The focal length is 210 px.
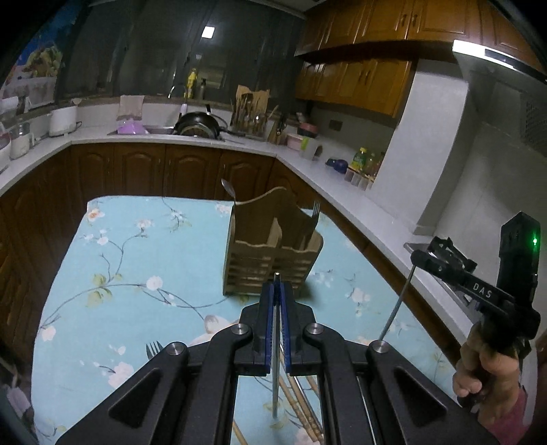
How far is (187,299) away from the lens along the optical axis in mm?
341

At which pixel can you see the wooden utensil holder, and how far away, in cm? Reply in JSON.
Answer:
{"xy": [274, 253], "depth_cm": 35.2}

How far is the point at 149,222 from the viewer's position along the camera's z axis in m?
0.482

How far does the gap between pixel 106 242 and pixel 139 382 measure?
1.543 feet

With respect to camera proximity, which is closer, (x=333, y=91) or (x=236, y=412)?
(x=236, y=412)

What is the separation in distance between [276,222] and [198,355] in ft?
1.022

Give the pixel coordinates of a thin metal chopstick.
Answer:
[275,394]

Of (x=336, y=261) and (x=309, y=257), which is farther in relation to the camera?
(x=336, y=261)

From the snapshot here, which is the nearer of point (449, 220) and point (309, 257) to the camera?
point (309, 257)

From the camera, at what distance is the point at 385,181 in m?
1.051

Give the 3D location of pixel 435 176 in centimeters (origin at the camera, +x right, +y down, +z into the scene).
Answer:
(72.1, -25.5, 74.7)

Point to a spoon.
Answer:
(227,187)

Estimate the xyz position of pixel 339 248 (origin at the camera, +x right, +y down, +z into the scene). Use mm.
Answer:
(187, 40, 595)

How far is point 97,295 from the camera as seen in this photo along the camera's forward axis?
10.84 inches

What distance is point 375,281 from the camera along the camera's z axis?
19.52 inches

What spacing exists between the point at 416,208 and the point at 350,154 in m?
0.890

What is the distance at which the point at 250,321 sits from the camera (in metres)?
0.090

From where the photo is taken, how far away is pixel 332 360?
0.062 m

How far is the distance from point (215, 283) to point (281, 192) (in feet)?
0.676

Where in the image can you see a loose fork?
(154,349)

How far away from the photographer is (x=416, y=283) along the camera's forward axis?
1.799ft

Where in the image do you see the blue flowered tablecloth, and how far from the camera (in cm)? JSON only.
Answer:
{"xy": [120, 274], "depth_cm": 33.3}
